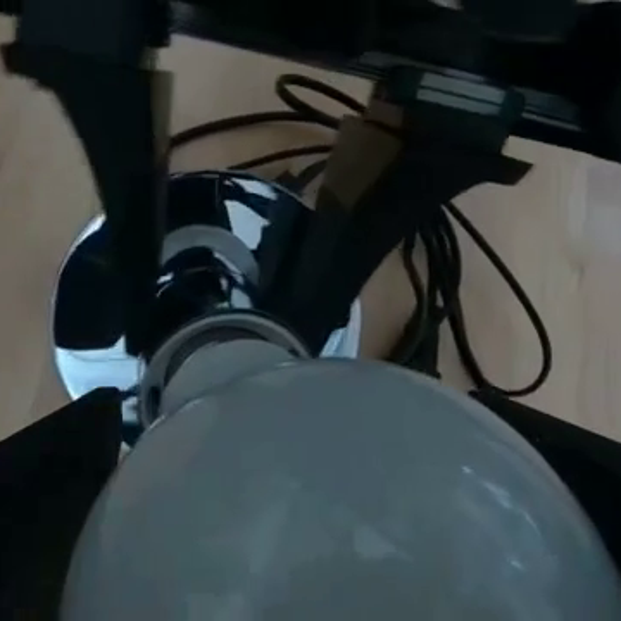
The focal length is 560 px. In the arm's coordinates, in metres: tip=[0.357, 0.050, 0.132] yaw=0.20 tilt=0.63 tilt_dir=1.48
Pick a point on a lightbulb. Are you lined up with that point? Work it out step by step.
Lightbulb: pixel (345, 492)
Going straight down, the gripper lands at: (289, 408)
Error right in the picture ≈ -0.010 m, after correcting for the viewing angle (in raw pixels, the point is right of the landing spot)
Error up in the picture ≈ -0.012 m
Picture right, in the arm's axes = (cos(yaw), sin(yaw)) = (cos(0.20), sin(0.20)) = (0.980, 0.199)
Picture up, in the arm's axes = (-sin(yaw), cos(yaw)) = (-0.199, 0.980)
Move = error right × picture right + error up × picture up = -0.010 × (0.980, 0.199) + (-0.012) × (-0.199, 0.980) = (-0.007, -0.014) m
New position = tip + move = (0.357, 0.050) + (-0.007, -0.014) = (0.350, 0.036) m
Length of the move = √((-0.007)² + (-0.014)²) = 0.016 m
Lined up (within 0.02 m)? 0.016 < 0.02, so yes
